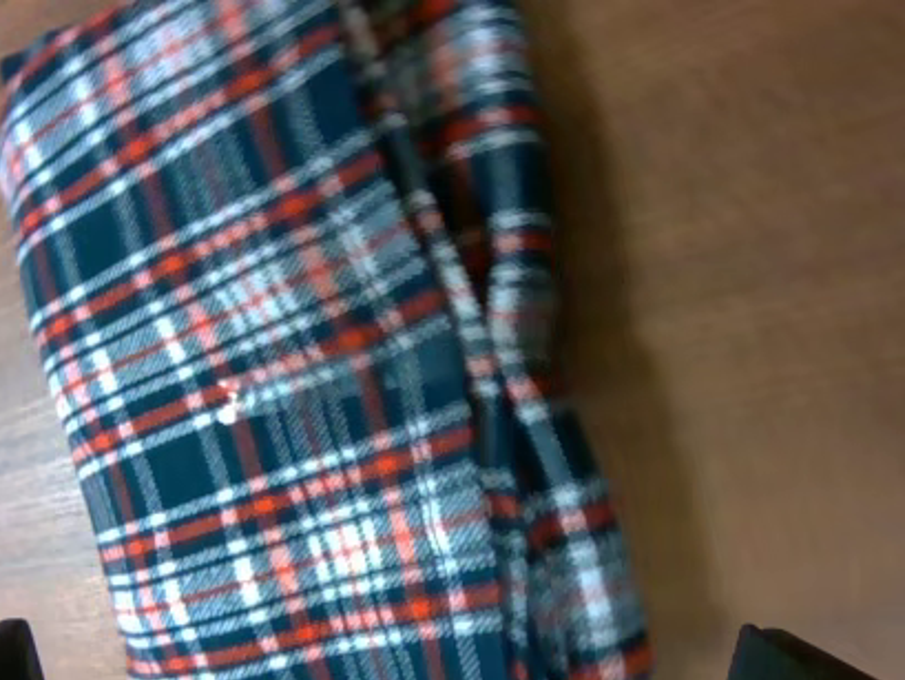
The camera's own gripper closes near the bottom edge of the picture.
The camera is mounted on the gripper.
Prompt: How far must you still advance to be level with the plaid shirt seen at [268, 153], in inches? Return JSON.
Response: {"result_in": 5.2}

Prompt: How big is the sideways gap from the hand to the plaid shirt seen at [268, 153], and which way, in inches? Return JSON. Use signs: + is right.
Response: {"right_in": -1.5}

